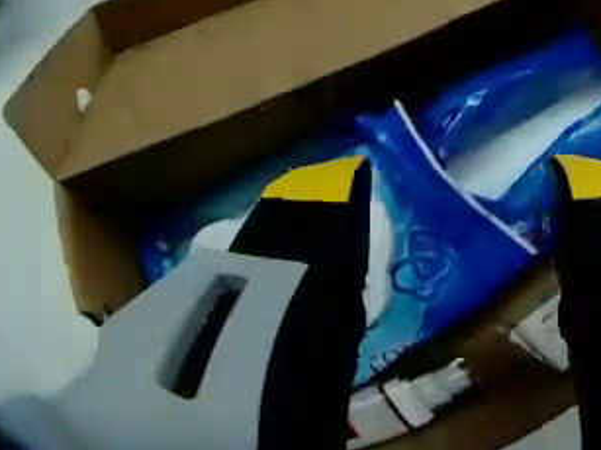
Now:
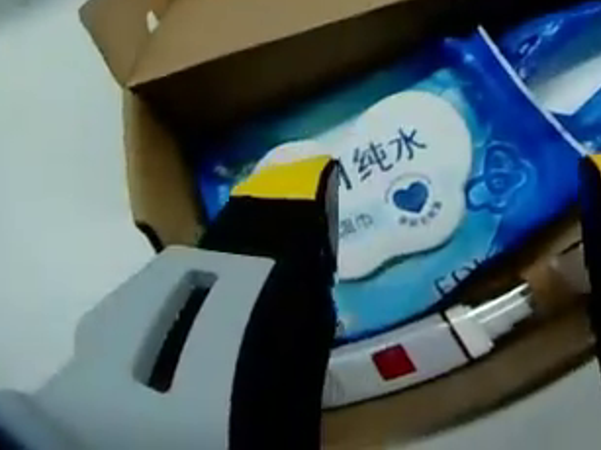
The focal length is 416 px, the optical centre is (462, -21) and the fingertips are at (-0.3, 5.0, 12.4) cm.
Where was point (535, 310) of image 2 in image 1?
[474, 381]
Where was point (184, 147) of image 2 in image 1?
[124, 228]
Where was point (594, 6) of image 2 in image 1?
[528, 65]
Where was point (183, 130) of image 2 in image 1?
[124, 207]
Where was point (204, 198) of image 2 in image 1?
[149, 273]
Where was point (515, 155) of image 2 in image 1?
[439, 240]
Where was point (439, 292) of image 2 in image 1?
[372, 370]
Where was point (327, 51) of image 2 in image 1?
[251, 127]
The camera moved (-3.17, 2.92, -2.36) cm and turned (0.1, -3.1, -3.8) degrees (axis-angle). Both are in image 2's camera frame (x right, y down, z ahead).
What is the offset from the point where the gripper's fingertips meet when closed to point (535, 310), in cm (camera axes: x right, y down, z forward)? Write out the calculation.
Same point in image 1: (474, 381)
Lens distortion: too large to triangulate
Depth: about 13.9 cm
Right of the camera: about 3.2 cm
Down from the camera: about 14.7 cm
Offset = (right, down, depth) - fingertips = (3.2, 14.7, 13.9) - (-0.3, 5.0, 12.4) = (3.5, 9.7, 1.5) cm
Would closing now pinch that exact spot? no
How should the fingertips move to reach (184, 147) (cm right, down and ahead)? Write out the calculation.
Same point in image 1: (124, 228)
Lens distortion: too large to triangulate
Depth: about 15.5 cm
Right of the camera: about -13.4 cm
Down from the camera: about 8.1 cm
Offset = (right, down, depth) - fingertips = (-13.4, 8.1, 15.5) - (-0.3, 5.0, 12.4) = (-13.1, 3.1, 3.1) cm
Would closing now pinch that exact spot? no
